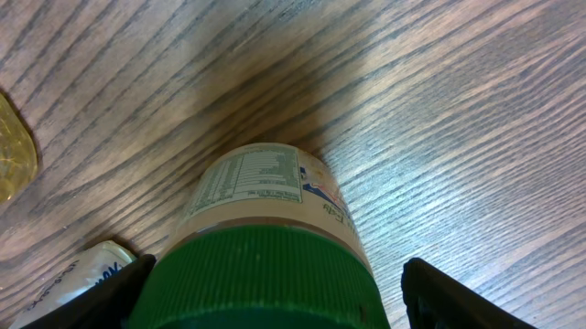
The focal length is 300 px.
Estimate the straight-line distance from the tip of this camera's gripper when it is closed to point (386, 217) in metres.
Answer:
0.070

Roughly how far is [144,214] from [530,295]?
21.9cm

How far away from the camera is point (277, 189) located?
0.084 m

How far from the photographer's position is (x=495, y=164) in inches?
5.37

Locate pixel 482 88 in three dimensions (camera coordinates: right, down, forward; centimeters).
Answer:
(8.0, -3.1, 12.2)

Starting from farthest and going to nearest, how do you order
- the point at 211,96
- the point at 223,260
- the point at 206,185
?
the point at 211,96 > the point at 206,185 > the point at 223,260

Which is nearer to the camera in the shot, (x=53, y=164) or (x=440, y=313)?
(x=440, y=313)

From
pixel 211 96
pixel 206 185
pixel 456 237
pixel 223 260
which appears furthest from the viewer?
pixel 456 237

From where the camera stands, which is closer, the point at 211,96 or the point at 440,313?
the point at 440,313

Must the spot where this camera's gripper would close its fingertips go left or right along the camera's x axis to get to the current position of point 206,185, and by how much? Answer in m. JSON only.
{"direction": "left", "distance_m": 0.028}

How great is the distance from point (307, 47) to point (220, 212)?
0.239 ft

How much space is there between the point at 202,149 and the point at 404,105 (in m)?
0.087

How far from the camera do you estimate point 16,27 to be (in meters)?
0.107

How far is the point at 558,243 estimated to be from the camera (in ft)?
0.513

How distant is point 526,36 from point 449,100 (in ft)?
0.117

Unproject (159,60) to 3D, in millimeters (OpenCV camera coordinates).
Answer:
(-50, -39, 113)

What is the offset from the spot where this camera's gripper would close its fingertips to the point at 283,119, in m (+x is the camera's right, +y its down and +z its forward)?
(-0.003, -0.053, 0.029)

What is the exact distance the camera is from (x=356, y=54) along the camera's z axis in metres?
0.115

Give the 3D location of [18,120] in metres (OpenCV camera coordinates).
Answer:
(-0.109, -0.017, 0.118)

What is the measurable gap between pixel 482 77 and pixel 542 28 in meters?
0.026

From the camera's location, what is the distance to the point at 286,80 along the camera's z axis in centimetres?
11.8

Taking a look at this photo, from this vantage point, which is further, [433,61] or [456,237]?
[456,237]

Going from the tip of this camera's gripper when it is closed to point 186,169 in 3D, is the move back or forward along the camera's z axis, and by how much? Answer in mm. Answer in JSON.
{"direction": "forward", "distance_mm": 37}

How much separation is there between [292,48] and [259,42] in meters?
0.013

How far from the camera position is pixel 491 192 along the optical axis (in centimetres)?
14.2

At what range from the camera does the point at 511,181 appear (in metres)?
0.140

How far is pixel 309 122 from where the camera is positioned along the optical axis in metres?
0.125
